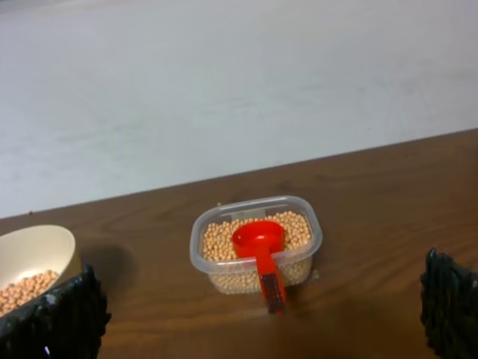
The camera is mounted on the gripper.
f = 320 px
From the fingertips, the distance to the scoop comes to thirteen inches.
